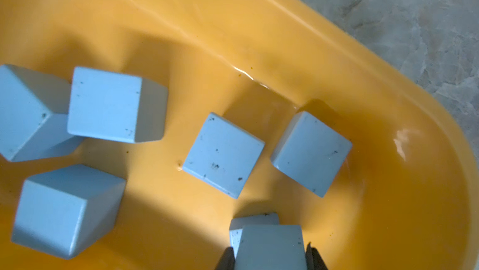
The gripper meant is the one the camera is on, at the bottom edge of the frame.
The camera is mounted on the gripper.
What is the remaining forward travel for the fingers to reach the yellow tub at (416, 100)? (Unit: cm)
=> Approx. 0.8cm.
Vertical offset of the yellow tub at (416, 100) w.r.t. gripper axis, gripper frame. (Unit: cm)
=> 6.7cm up.
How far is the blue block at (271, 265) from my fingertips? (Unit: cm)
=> Approx. 1.6cm.
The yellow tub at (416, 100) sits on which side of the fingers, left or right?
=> Right.
